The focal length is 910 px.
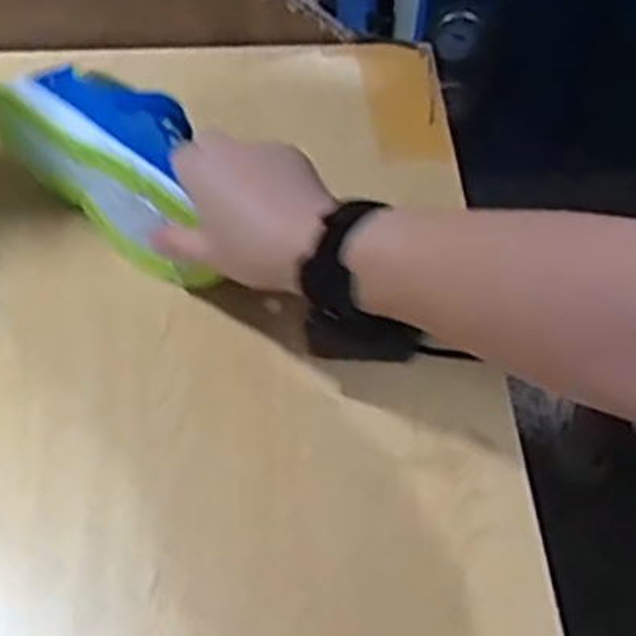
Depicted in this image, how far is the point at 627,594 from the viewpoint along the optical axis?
1.327m

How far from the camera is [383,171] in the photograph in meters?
0.698

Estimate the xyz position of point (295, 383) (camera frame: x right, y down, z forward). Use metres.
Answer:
(-0.015, 0.042, 0.586)

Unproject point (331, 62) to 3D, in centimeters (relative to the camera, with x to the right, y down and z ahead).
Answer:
(1.1, -21.7, 77.0)

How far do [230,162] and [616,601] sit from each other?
1.040 meters

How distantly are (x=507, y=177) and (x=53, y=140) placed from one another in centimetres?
98.4

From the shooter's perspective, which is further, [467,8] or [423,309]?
[467,8]

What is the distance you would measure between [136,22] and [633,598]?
1049mm

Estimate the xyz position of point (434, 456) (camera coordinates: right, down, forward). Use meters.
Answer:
(0.070, 0.084, 0.558)

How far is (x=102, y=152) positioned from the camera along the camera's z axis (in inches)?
23.43

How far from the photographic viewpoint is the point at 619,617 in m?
1.337

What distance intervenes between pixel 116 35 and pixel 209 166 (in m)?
0.280

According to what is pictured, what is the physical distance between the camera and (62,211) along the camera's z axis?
0.660 meters

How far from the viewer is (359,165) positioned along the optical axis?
70.1cm

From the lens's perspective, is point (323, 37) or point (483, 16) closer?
point (323, 37)

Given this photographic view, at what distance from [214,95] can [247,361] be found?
24.3cm

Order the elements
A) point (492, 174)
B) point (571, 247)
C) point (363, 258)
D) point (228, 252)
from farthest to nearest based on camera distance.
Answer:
point (492, 174), point (228, 252), point (363, 258), point (571, 247)

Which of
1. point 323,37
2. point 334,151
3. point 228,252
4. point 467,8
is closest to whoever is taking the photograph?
point 228,252

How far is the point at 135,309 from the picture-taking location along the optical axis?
617 mm

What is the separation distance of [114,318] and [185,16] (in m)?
0.295

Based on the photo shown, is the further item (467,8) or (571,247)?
(467,8)

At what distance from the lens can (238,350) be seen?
1.970 feet

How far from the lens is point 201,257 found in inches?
22.20
